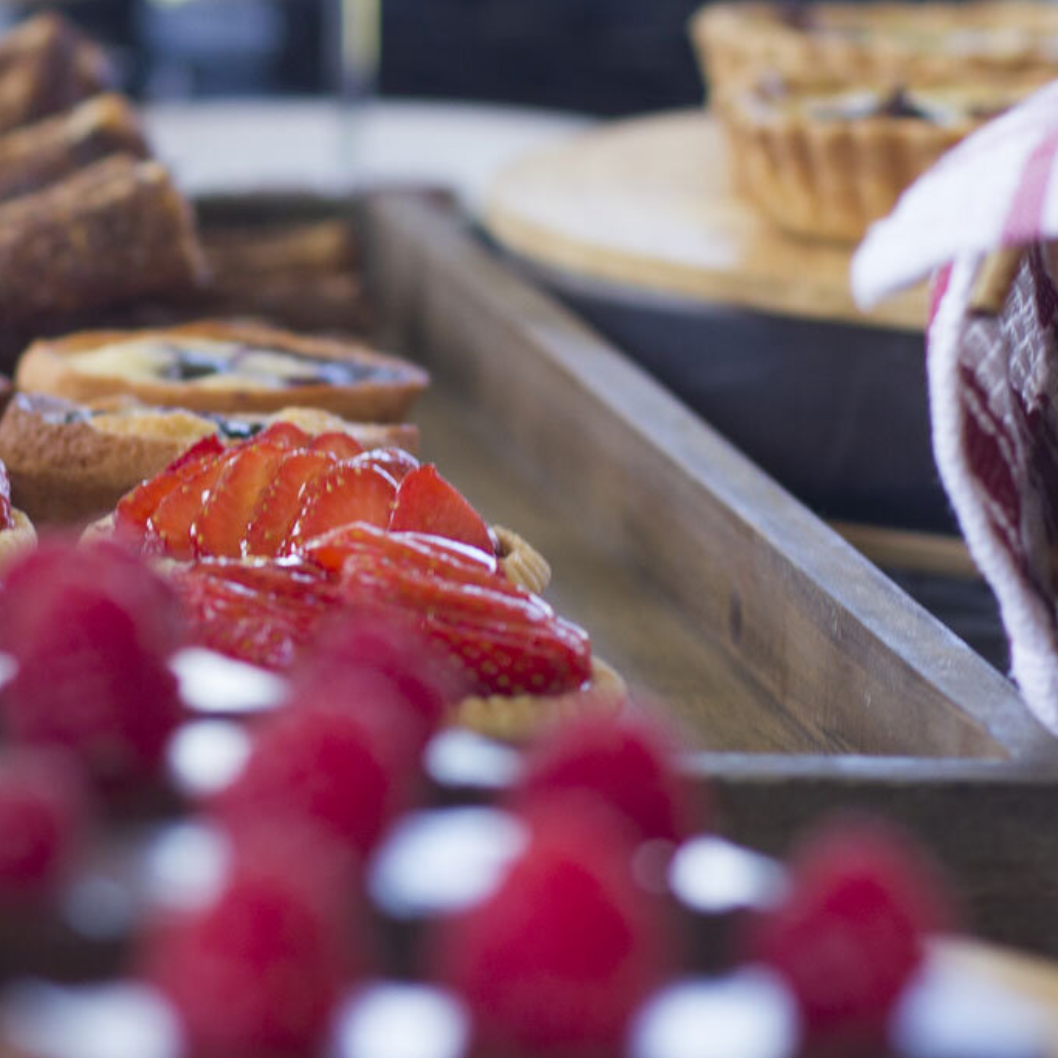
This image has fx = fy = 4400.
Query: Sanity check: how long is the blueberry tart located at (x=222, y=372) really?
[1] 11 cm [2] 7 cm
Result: 2
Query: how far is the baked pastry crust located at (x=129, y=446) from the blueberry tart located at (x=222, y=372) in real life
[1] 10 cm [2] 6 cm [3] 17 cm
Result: 2
